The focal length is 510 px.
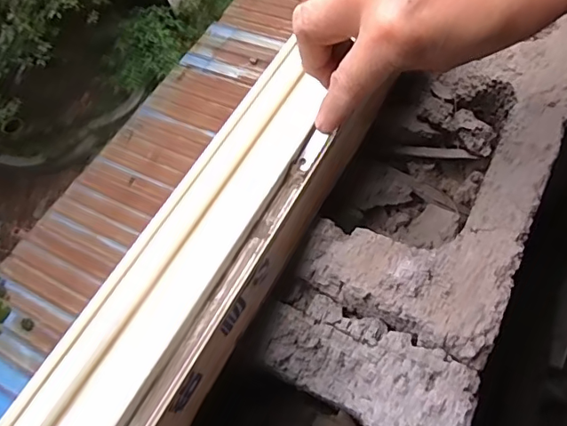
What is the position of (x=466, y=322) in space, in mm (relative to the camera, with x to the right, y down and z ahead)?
(93, 55, 253)

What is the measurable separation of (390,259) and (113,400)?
0.482 feet

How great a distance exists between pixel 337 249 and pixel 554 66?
199 millimetres

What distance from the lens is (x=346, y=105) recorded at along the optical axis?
0.25 metres

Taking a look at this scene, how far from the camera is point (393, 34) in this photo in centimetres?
20.7

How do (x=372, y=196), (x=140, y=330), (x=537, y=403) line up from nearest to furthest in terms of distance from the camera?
1. (x=140, y=330)
2. (x=372, y=196)
3. (x=537, y=403)

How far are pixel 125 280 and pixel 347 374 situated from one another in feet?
0.43

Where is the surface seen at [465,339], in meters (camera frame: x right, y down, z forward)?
(0.092, 0.063, 0.252)

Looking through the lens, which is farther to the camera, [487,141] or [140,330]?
[487,141]

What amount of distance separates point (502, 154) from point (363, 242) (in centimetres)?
10.5

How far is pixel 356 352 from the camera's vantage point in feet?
0.91

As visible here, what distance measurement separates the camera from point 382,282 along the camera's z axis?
26.8 centimetres

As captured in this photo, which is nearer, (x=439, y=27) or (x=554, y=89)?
(x=439, y=27)

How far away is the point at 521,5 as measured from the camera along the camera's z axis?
20.3cm

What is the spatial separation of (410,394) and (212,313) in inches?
4.08

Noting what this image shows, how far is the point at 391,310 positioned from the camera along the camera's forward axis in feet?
0.87

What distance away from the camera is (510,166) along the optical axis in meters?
0.29

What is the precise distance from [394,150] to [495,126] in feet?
0.26

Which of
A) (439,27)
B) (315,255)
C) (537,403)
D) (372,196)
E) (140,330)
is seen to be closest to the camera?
(439,27)

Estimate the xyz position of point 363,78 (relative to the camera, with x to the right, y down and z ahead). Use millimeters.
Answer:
(38, -63, 232)

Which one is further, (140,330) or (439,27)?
(140,330)

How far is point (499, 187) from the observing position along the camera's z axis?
287 millimetres

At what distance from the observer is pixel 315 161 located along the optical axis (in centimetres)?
28.5
